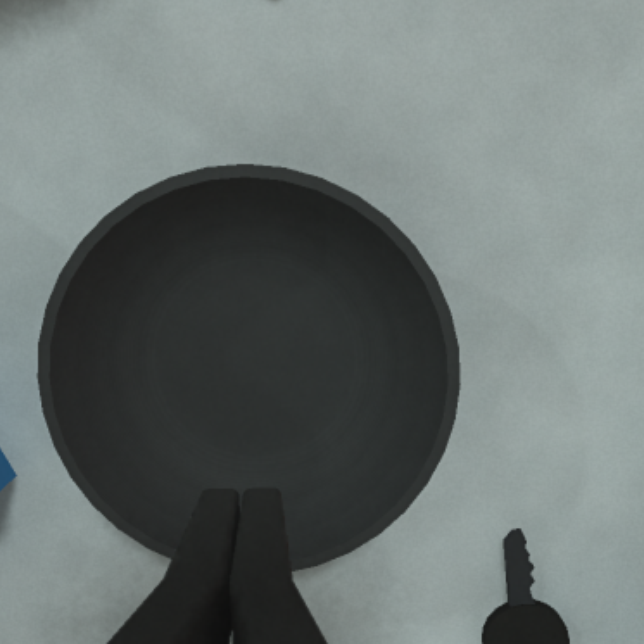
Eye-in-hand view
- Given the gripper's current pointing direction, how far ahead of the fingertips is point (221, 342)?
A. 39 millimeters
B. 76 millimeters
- B
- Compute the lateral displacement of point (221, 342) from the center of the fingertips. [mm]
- 11 millimeters to the left
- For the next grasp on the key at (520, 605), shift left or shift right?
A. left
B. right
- B
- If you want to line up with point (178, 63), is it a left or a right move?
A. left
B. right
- A
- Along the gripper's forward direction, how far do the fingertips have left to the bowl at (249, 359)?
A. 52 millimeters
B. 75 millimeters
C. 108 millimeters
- B
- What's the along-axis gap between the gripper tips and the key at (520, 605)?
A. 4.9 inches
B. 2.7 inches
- B
